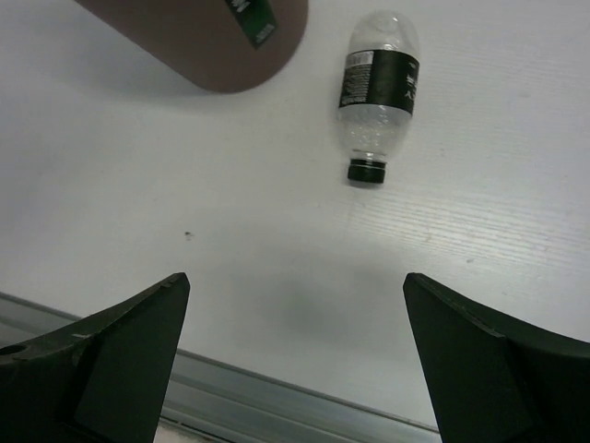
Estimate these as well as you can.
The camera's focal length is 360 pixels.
Depth comparison between the spot at pixel (397, 242) and the spot at pixel (48, 104): which is farther?
A: the spot at pixel (397, 242)
B: the spot at pixel (48, 104)
Answer: B
Please tell me the depth of the spot at pixel (410, 113) as seen from the camera.
A: 0.292 m
B: 0.135 m
C: 0.634 m
D: 0.062 m
Answer: A
how about the spot at pixel (462, 66), is it farther than 0.1 m from the camera
A: Yes
B: No
Answer: A
What is the distance between the spot at pixel (237, 359) and the spot at pixel (410, 113), measured point to point?
A: 0.103 m
B: 0.063 m
C: 0.273 m
D: 0.168 m
Answer: C
